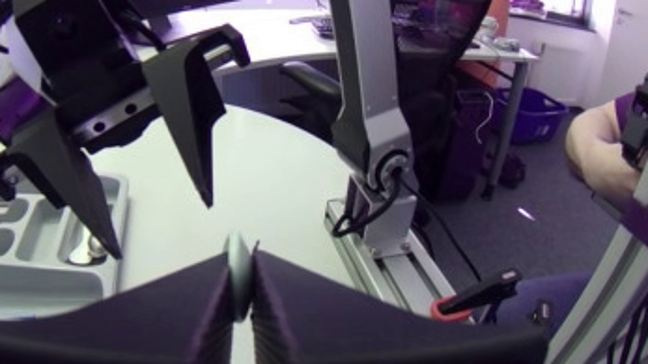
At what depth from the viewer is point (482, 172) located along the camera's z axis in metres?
2.185

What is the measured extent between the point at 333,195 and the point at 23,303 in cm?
44.5

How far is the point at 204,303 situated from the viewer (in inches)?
2.54

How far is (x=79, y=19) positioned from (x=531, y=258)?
1.848 metres

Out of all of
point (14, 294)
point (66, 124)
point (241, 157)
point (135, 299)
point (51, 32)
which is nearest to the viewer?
point (135, 299)

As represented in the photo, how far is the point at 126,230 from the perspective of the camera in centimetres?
50.1

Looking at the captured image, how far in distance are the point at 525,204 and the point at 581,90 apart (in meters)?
1.944

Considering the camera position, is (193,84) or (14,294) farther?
(14,294)

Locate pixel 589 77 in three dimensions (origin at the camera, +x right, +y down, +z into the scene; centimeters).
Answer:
(238.8, -83.6, 312.7)

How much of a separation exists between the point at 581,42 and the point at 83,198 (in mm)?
3790

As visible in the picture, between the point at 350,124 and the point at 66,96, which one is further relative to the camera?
the point at 350,124

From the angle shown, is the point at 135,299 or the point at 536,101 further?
the point at 536,101

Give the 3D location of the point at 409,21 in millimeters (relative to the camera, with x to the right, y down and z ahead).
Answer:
(303, -525, 1327)

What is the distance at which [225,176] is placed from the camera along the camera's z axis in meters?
0.638

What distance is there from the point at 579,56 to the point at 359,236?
3494 millimetres

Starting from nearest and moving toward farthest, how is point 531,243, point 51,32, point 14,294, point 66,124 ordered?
point 51,32 → point 66,124 → point 14,294 → point 531,243

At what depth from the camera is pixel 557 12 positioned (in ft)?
9.944

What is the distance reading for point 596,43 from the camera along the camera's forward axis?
2.958 meters

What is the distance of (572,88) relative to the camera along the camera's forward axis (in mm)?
3151

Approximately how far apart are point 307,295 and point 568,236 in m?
2.136

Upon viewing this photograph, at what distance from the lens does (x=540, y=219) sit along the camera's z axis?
1.912 meters

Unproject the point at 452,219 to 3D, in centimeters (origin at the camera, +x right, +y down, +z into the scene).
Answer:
(58.7, 17.2, 185.4)

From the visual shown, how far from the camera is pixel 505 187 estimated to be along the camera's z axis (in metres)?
2.128
